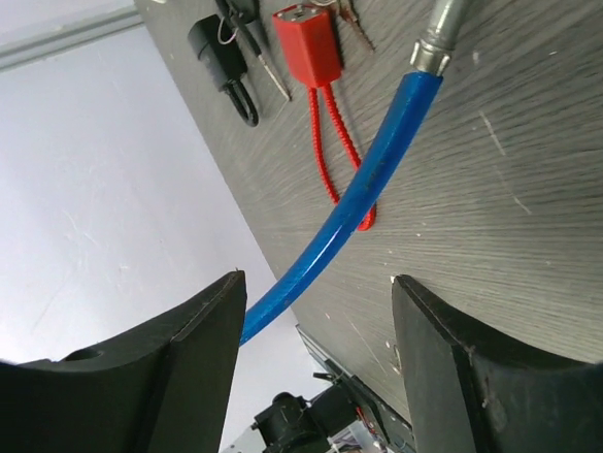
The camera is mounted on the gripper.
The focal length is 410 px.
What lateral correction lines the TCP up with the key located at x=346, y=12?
The sideways correction needed to align the end effector with the key located at x=346, y=12 is 1.2 cm right.
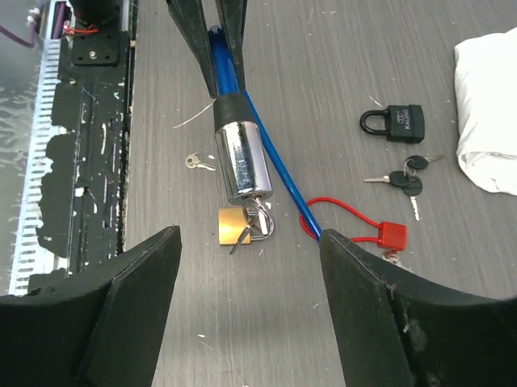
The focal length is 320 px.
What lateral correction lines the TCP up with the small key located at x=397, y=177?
The sideways correction needed to align the end effector with the small key located at x=397, y=177 is 20.3 cm right.
